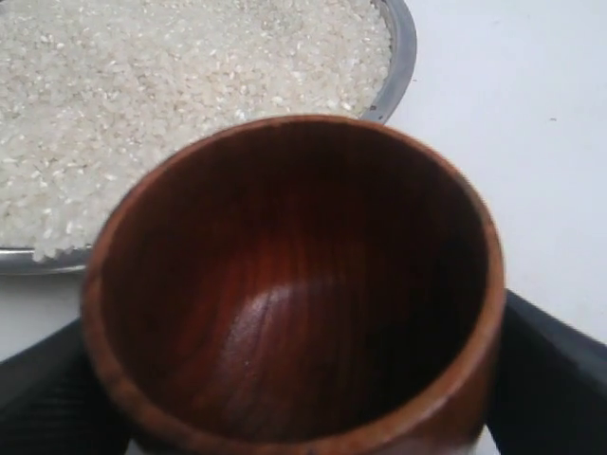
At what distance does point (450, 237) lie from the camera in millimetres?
98

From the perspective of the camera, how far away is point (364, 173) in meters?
0.109

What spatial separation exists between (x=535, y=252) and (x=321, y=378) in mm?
93

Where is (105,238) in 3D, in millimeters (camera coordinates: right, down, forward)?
(-36, 5, 86)

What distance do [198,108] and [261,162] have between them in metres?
0.086

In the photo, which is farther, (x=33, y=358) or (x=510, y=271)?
(x=510, y=271)

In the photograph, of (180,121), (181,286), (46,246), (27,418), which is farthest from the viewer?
(180,121)

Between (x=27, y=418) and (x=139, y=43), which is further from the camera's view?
(x=139, y=43)

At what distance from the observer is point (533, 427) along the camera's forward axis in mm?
85

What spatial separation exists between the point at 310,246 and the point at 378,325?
0.027 meters

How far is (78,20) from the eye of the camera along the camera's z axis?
22.5cm

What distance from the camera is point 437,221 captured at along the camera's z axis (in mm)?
100

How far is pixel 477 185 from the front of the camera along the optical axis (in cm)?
18.5

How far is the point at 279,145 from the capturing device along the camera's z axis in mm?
108

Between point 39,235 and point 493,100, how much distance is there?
0.628ft

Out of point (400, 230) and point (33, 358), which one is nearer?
point (33, 358)

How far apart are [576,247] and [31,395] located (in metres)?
0.164

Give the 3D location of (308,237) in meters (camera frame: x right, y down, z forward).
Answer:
(0.002, 0.008, 0.125)

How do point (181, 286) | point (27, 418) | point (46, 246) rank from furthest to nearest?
point (46, 246) → point (181, 286) → point (27, 418)

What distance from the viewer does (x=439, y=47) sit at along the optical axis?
248 millimetres

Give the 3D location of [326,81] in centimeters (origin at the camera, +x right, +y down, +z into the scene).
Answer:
(0.9, -5.0, 18.5)

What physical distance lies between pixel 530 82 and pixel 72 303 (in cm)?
21.7

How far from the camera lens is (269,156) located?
0.109 meters
